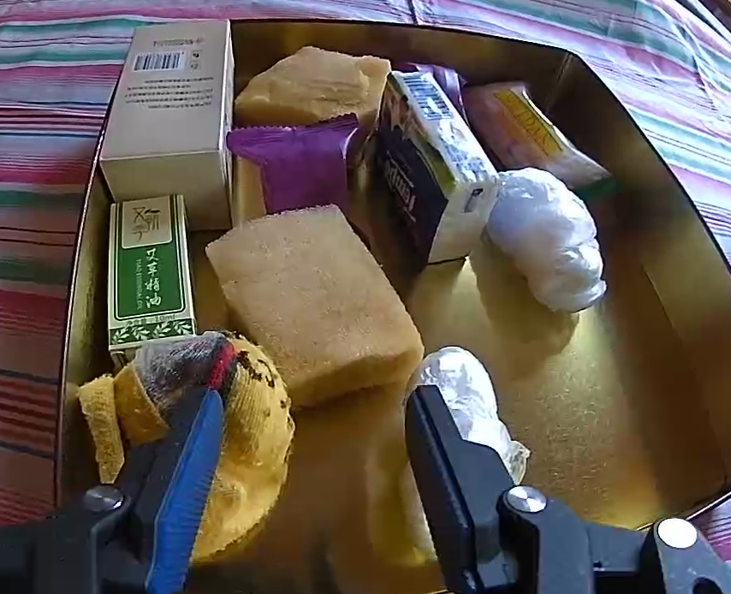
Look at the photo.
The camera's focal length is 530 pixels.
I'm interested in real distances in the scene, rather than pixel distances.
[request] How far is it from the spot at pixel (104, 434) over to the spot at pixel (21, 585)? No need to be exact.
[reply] about 3 in
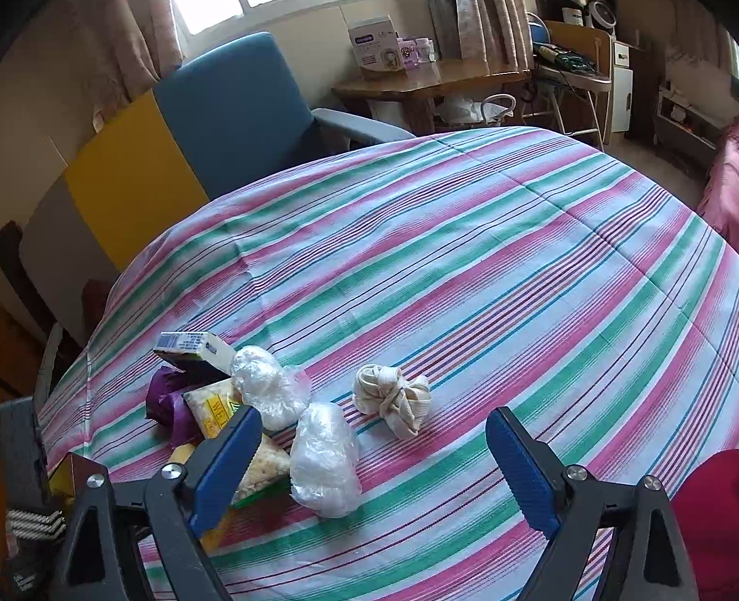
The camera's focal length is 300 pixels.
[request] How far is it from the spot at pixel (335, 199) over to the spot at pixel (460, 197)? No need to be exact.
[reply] about 6 in
